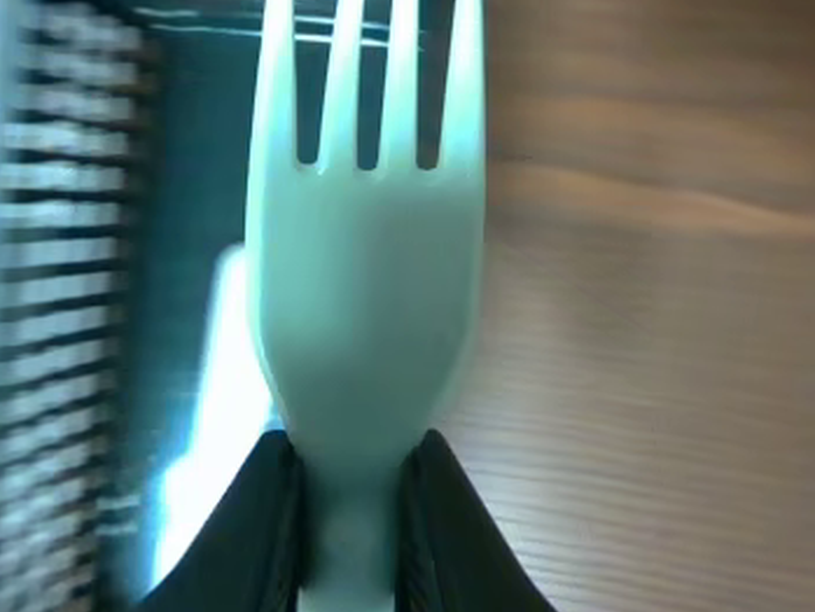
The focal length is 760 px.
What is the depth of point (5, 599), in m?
0.238
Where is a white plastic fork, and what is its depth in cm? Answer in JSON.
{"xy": [365, 237], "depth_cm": 8.4}
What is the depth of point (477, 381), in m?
0.277
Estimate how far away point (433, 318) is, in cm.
8.4
